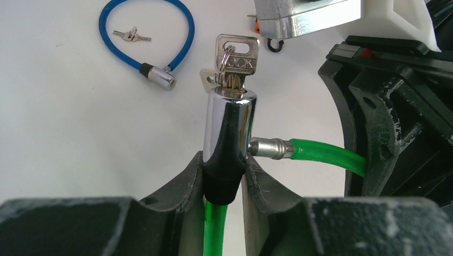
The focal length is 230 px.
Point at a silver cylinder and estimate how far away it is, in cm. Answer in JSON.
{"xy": [230, 114], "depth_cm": 9.8}
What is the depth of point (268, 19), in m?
0.109
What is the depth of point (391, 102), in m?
0.100
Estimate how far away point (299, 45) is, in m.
0.480
